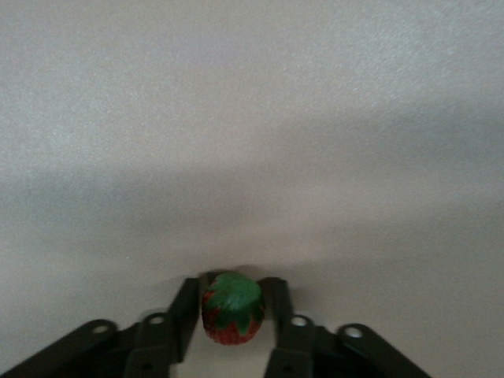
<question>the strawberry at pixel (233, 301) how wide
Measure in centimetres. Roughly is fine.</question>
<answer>3 centimetres.</answer>
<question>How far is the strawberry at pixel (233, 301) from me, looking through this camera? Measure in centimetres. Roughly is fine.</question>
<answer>13 centimetres.</answer>
